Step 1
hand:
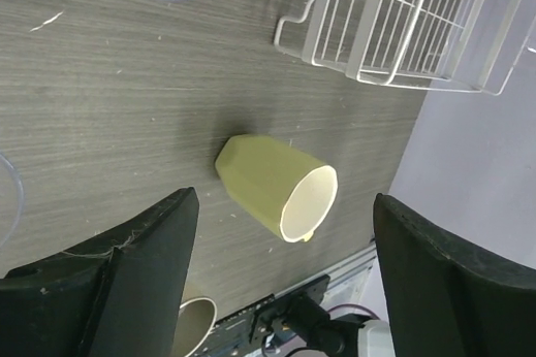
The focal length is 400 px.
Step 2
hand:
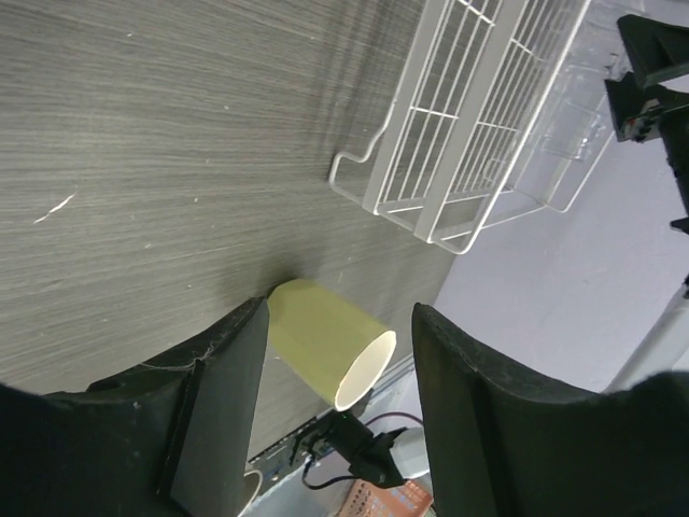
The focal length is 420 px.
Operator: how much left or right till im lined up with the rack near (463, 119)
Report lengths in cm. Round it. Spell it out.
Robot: eight centimetres to the right
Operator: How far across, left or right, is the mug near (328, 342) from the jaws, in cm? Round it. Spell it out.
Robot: one centimetre to the left
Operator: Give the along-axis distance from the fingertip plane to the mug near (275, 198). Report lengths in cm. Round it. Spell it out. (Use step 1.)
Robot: twelve centimetres
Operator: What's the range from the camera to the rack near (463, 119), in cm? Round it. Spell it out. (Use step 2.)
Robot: twenty-nine centimetres
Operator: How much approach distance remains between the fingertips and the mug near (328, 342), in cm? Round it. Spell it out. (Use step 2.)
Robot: eight centimetres
